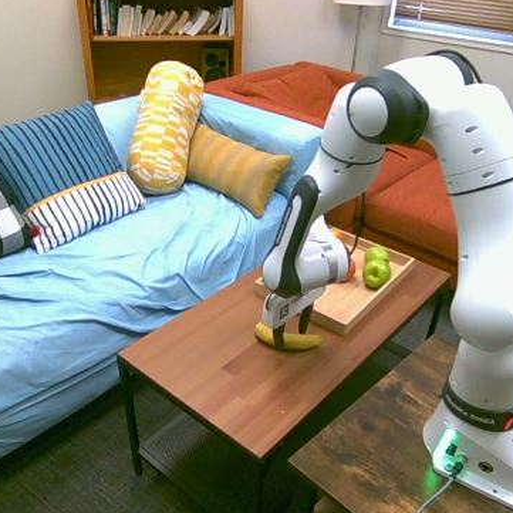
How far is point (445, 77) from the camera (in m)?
0.807
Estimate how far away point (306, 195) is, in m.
0.989
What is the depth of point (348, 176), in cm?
95.9
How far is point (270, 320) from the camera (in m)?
1.229
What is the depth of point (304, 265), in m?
1.063
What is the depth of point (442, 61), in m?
0.817
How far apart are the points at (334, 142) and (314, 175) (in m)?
0.068
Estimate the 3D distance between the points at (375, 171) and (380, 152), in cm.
4.0
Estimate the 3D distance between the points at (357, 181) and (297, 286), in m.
0.226
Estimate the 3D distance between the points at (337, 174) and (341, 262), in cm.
21.2
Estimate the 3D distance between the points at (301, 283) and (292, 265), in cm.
4.3
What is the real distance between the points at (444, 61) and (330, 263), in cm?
41.4
